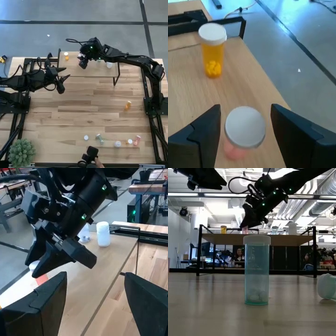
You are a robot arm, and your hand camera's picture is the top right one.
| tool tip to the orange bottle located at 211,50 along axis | 5.8 cm |
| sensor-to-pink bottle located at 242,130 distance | 9.2 cm |
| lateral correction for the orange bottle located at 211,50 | 3.4 cm to the left |
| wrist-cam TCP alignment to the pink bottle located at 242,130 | 0.6 cm to the left, 0.3 cm down |
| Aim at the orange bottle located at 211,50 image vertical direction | up |
